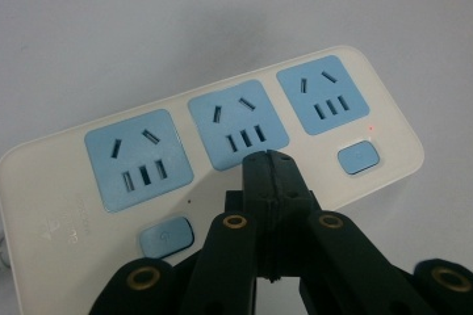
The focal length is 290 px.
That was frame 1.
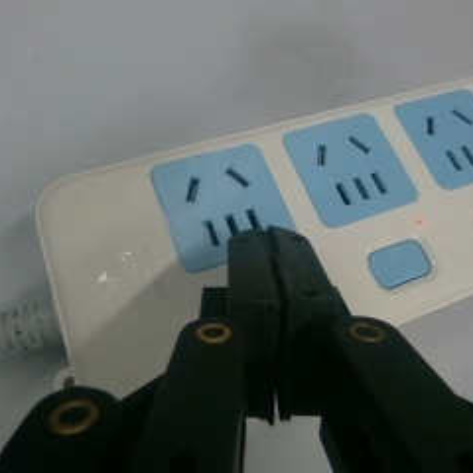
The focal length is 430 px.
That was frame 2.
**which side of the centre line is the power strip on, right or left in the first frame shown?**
left

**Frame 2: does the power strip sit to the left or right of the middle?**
right

